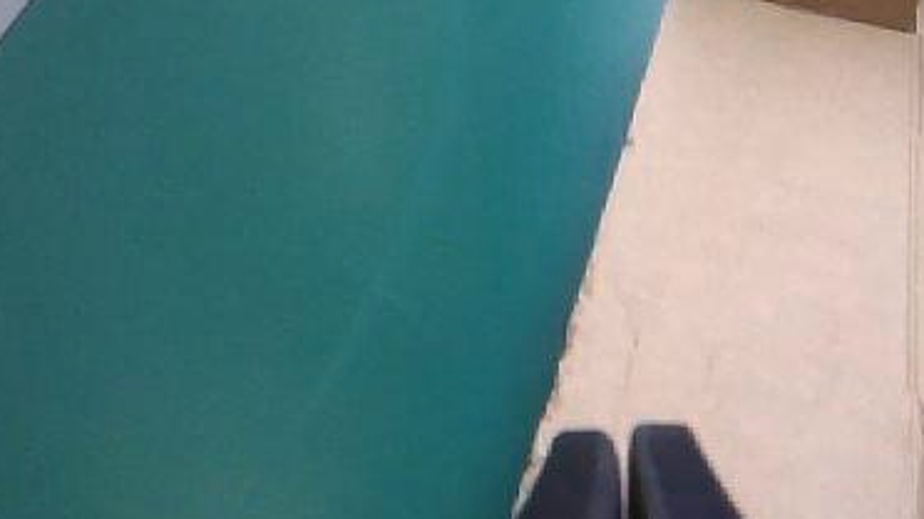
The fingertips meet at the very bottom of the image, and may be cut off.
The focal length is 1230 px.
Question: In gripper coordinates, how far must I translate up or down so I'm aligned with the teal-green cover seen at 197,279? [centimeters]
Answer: 9.4 centimeters down

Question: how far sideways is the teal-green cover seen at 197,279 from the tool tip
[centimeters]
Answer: 13.2 centimeters to the left

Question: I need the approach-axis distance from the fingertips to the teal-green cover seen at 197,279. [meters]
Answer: 0.261 meters

